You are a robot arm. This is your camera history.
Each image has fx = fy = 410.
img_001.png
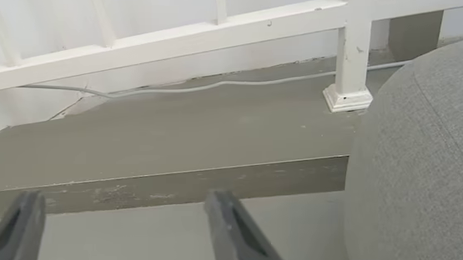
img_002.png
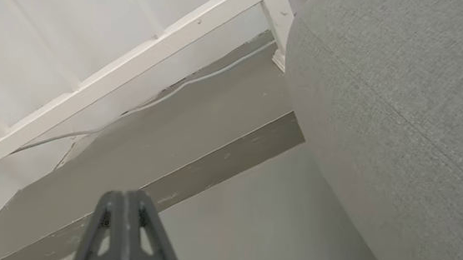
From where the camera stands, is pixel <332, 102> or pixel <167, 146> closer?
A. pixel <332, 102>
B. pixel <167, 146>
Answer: A
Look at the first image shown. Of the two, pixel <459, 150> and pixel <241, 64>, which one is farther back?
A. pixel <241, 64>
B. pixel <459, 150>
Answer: A
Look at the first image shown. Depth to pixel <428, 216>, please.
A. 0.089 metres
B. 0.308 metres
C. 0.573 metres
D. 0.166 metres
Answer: B
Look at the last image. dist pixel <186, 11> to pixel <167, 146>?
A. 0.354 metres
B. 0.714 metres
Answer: A
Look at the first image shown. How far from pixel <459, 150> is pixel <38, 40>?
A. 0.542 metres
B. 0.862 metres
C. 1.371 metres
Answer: B
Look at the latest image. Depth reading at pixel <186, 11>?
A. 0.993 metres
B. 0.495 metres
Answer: A
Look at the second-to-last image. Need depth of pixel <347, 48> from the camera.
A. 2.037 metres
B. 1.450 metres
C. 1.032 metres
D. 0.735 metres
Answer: D
